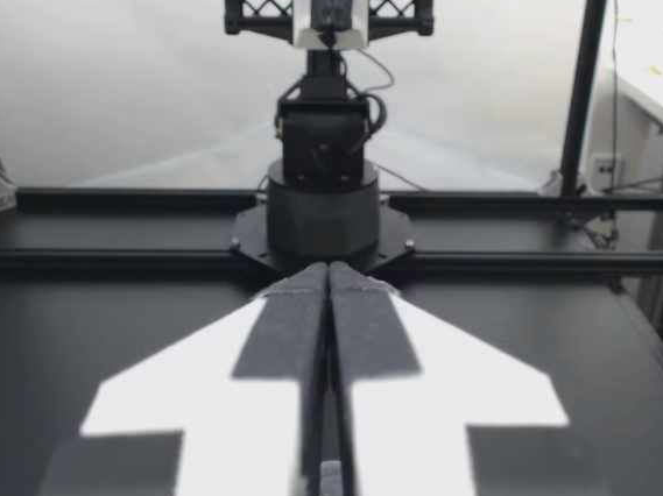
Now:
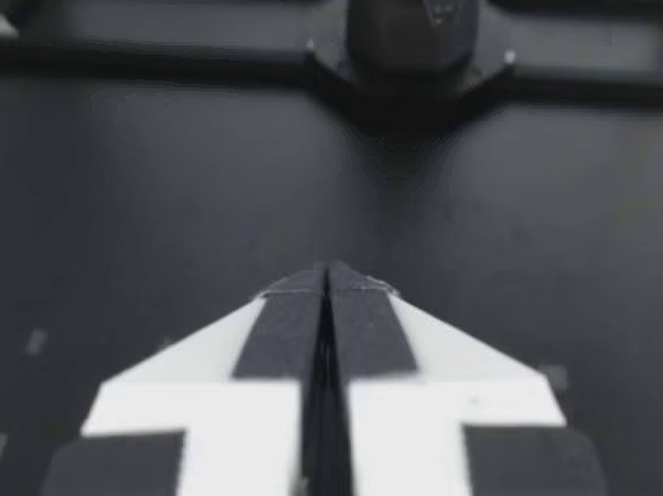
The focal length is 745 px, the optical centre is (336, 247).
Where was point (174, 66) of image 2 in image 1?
[110, 266]
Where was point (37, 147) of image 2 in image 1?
out of view
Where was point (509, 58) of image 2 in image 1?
[410, 244]
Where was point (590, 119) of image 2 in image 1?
[485, 288]
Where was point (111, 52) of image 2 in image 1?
[52, 256]
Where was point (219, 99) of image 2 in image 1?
[151, 289]
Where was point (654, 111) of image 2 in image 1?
[540, 280]
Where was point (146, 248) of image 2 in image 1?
[75, 409]
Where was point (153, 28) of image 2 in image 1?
[92, 239]
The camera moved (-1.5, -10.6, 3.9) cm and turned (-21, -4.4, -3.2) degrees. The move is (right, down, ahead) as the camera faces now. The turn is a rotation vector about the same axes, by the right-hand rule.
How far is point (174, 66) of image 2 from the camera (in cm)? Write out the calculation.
Same point in image 1: (110, 266)
Lens distortion: small
With the camera's turn undone = (110, 266) rotated by (21, 4.4, 3.2) degrees = (167, -27)
Disparity in y = -27 - 66 = -93 px
Pixels from centre = -27 - 247 = -274 px
Depth = (focal length · move down - pixels from centre · move ahead) / disparity = (745 · (-10.6) - (-274) · 3.9) / (-93) = (-7897 - (-1068.6)) / (-93) = -6828.4 / (-93) = 73.4 cm
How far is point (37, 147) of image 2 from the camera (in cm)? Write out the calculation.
Same point in image 1: out of view, so can't triangulate
Depth by eye ≈ 66.1 cm
